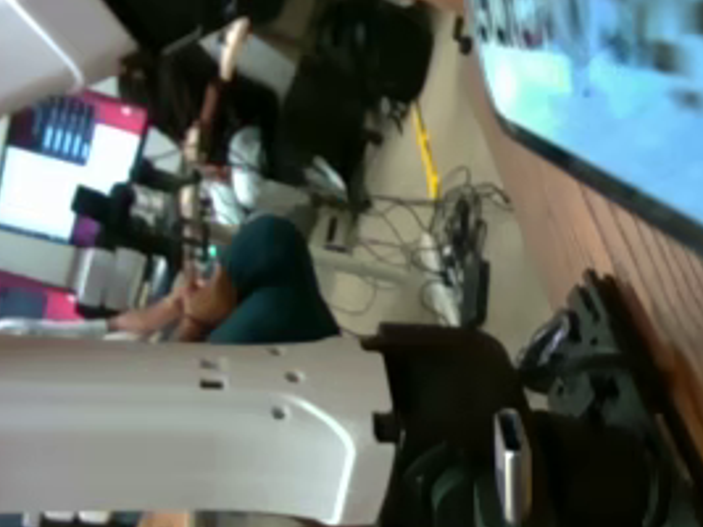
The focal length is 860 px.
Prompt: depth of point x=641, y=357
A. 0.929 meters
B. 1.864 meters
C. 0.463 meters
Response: C

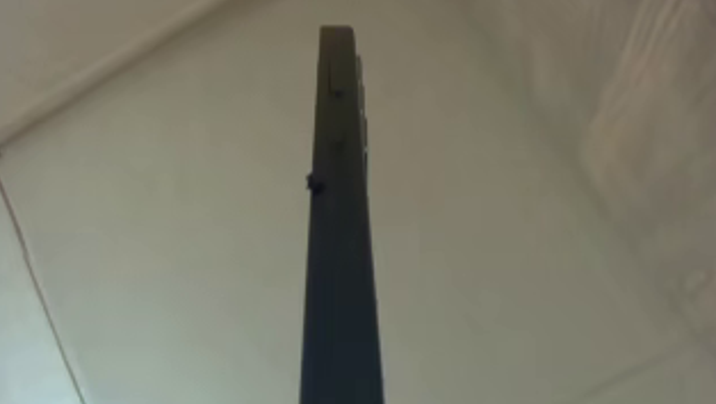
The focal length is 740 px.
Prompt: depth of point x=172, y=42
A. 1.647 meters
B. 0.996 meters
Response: B

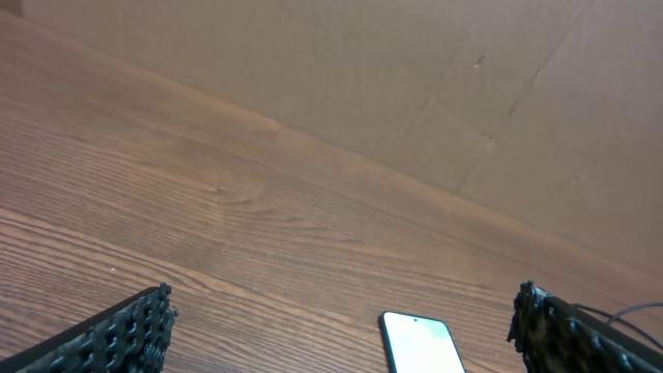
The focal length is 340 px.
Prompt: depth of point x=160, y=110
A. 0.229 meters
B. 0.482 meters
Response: B

